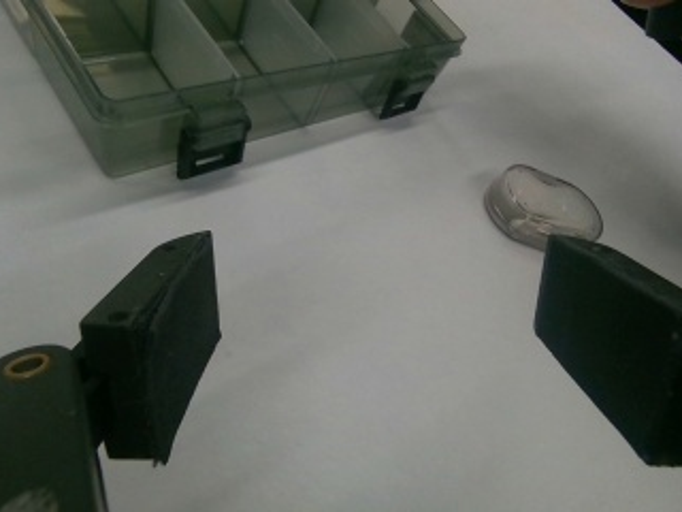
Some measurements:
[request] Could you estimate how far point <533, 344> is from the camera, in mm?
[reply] 212
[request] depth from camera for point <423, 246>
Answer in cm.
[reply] 21.7
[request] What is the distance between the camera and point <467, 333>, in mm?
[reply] 201
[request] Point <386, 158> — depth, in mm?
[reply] 240
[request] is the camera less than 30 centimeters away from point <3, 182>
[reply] Yes
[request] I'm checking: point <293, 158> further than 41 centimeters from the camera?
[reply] No
